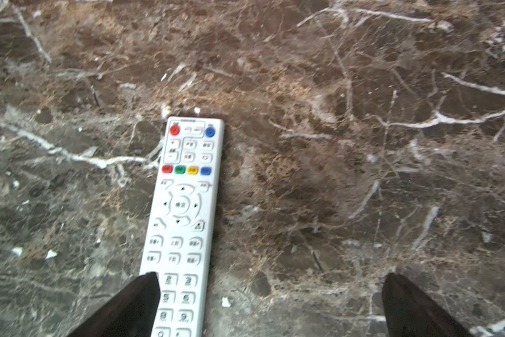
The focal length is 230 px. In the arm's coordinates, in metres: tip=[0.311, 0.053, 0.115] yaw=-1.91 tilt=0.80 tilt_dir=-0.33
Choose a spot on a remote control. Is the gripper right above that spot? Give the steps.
Remote control: pixel (181, 228)
Where the gripper would land: (268, 264)
Offset right in the image: about -0.068 m
Offset up in the image: about 0.026 m
Image right, in the arm's axes = (cos(yaw), sin(yaw)) = (cos(-1.91), sin(-1.91)) = (-0.333, -0.943)
Image up, in the arm's axes = (-sin(yaw), cos(yaw)) = (0.943, -0.333)
Move = offset right * image right + offset up * image up = -0.068 * (-0.333, -0.943) + 0.026 * (0.943, -0.333) = (0.047, 0.055) m
Goal = tip + move = (0.311, 0.053) + (0.047, 0.055) = (0.358, 0.108) m
Length of the move = sqrt(0.047^2 + 0.055^2) = 0.072 m
Lined up (within 0.02 m)? 0.072 >= 0.02, so no
